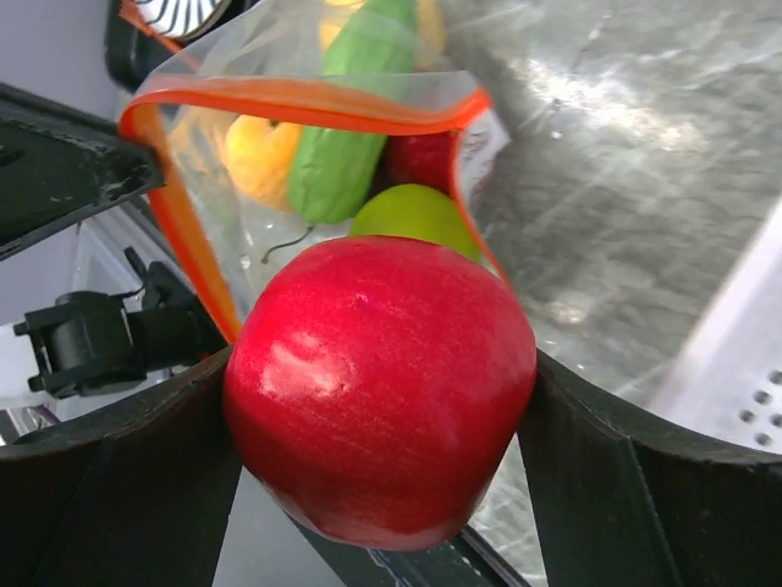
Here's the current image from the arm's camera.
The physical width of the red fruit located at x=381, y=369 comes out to 6.2cm.
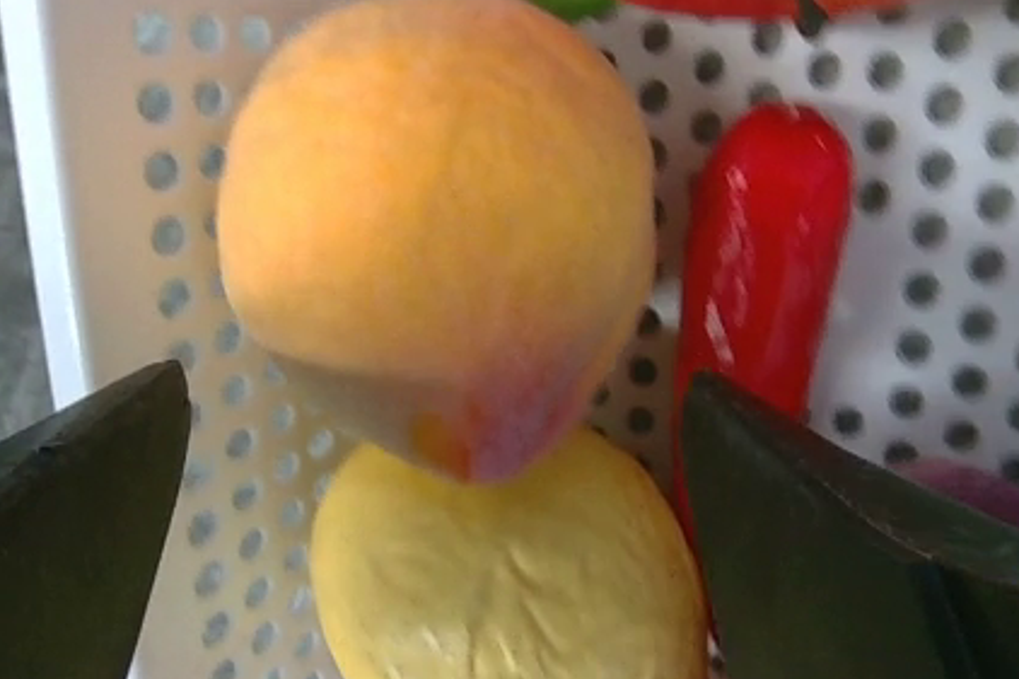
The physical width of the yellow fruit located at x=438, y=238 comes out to 7.1cm.
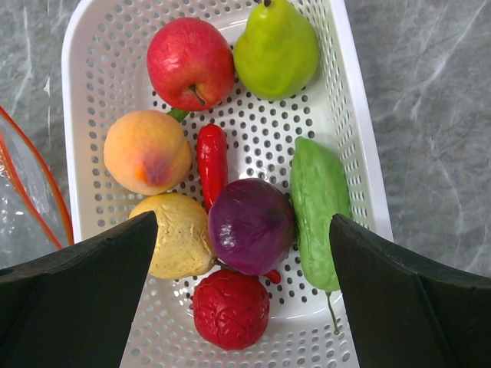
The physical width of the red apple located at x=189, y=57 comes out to 7.4cm.
